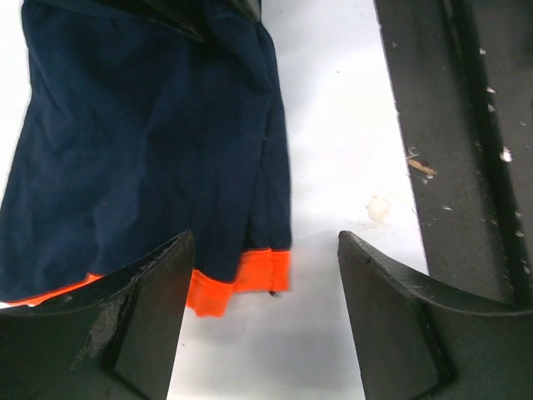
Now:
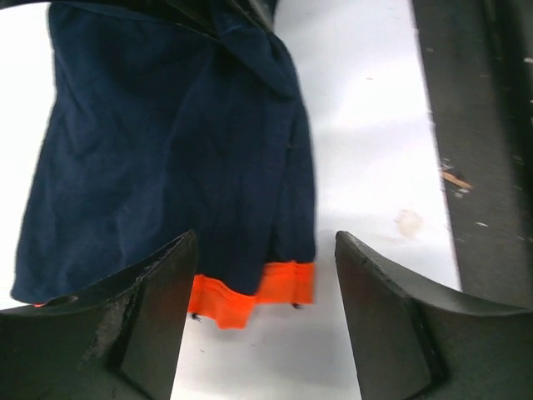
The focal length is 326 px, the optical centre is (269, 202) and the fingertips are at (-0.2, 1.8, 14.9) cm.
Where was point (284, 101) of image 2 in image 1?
[261, 93]
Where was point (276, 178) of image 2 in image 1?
[252, 169]
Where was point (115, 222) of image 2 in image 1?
[92, 217]
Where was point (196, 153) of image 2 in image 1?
[174, 146]
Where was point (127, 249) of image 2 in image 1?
[104, 242]
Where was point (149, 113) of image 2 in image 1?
[127, 109]
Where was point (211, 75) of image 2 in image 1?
[187, 70]
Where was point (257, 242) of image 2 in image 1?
[233, 231]
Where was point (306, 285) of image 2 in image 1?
[282, 272]
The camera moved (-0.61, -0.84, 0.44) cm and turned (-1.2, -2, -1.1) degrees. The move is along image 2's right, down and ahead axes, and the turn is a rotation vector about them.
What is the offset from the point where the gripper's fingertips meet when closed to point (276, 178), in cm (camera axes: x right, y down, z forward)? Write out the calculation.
Same point in image 1: (252, 169)
Lens distortion: small
Corrected for the turn = (252, 169) rotated by (1.2, 2, 1.1) degrees = (264, 162)
Disparity in y = 162 - 178 = -16 px
Pixels from centre = 162 - 202 = -40 px
Depth = (focal length * move down - pixels from centre * move ahead) / disparity = (326 * (-0.84) - (-40) * 0.44) / (-16) = (-273.84 - (-17.6)) / (-16) = -256.24 / (-16) = 16.0 cm
Right of the camera = (x - centre x) * depth / focal length = (276 - 269) * 16.0 / 326 = 0.3 cm
Down from the camera = (y - centre y) * depth / focal length = (178 - 202) * 16.0 / 326 = -1.2 cm
From the fingertips = (right, down, depth) - fingertips = (0.3, -1.2, 16.0) - (-0.2, 1.8, 14.9) = (0.5, -3.0, 1.1) cm
Between the fingers? no
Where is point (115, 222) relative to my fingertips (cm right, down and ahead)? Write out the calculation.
Same point in image 1: (92, 217)
Lens distortion: small, but the point shifts too little to triangulate reliably
Depth by eye: about 18.0 cm
Right of the camera = (x - centre x) * depth / focal length = (115 - 269) * 18.0 / 326 = -8.5 cm
Down from the camera = (y - centre y) * depth / focal length = (222 - 202) * 18.0 / 326 = 1.1 cm
From the fingertips = (right, down, depth) - fingertips = (-8.5, 1.1, 18.0) - (-0.2, 1.8, 14.9) = (-8.3, -0.7, 3.1) cm
Between the fingers? no
